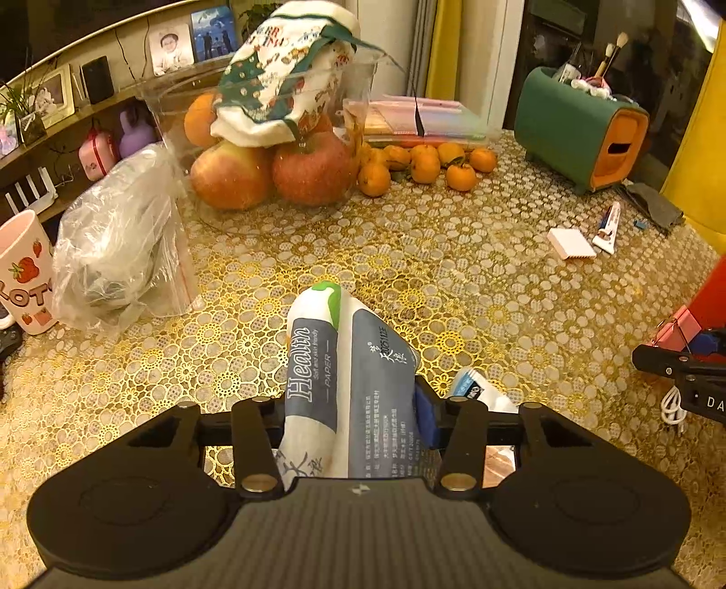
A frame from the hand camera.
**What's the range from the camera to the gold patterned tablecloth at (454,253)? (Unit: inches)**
11.3 in.

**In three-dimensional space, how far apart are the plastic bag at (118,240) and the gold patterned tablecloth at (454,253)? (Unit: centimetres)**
27.1 cm.

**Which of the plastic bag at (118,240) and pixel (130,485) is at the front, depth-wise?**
Pixel (130,485).

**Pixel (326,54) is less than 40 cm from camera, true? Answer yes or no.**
Yes.

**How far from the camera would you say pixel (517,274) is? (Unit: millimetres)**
271 mm.

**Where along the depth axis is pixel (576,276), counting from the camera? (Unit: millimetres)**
273 mm.

